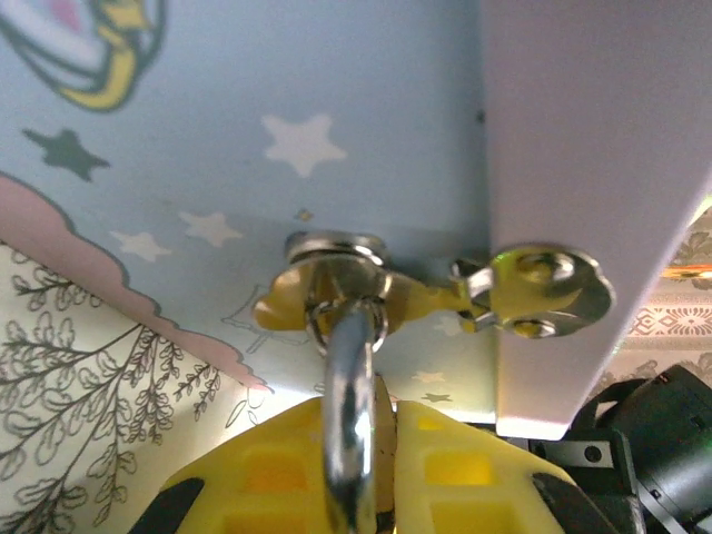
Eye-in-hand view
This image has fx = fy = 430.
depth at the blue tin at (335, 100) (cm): 3.6
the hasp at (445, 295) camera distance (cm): 5.9
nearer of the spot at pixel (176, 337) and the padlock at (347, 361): padlock at (347, 361)
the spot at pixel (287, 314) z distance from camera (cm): 6.3
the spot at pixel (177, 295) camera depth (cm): 6.8
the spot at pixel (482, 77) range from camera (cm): 3.4
